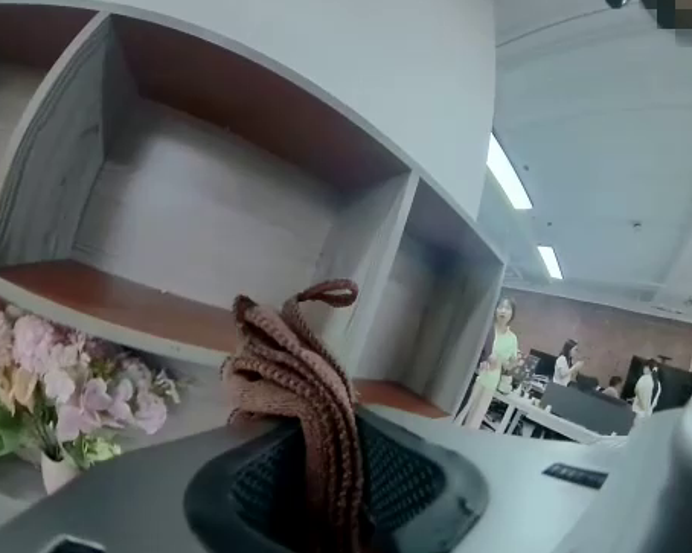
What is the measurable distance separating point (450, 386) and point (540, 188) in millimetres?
2819

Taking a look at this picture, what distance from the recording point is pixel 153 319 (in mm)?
139

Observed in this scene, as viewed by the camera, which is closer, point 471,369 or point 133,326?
point 133,326

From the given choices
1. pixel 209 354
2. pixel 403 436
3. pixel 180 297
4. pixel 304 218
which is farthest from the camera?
pixel 304 218

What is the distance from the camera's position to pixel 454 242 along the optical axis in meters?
0.36

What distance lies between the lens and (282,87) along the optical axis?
0.15 m

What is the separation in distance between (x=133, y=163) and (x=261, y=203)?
0.16m

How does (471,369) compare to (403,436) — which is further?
(471,369)

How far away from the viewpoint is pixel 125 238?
0.19m

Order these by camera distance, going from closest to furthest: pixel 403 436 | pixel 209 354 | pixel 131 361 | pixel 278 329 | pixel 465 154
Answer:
1. pixel 403 436
2. pixel 278 329
3. pixel 209 354
4. pixel 131 361
5. pixel 465 154

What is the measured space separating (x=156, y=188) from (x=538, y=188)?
309.8 centimetres

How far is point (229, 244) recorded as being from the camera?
25.4cm

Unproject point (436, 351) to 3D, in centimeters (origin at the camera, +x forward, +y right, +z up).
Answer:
(40.3, 17.1, -13.9)

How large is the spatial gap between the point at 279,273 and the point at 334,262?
0.07m

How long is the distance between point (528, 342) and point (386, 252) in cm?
535.3

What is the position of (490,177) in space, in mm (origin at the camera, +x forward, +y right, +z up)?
(2287, 1631, 1130)

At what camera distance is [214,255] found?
0.25 metres

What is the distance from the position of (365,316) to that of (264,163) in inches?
8.75

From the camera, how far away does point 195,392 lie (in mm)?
242

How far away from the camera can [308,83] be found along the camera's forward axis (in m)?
0.15

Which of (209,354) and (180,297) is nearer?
(209,354)

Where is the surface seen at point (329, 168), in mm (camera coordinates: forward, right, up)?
(268, -19, 133)

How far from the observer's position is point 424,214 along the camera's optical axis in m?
0.30
